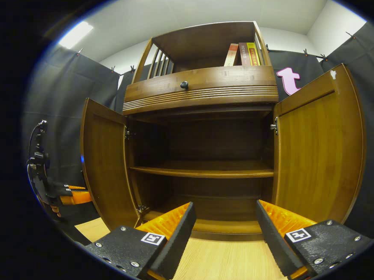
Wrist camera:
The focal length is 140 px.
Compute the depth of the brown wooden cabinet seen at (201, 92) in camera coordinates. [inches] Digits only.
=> 14.9
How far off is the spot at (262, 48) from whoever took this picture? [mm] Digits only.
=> 358
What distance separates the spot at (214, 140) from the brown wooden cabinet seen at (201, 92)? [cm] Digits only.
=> 45.3
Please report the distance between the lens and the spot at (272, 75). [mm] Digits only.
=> 308
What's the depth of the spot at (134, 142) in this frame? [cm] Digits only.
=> 56.8
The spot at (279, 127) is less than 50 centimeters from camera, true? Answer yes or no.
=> Yes
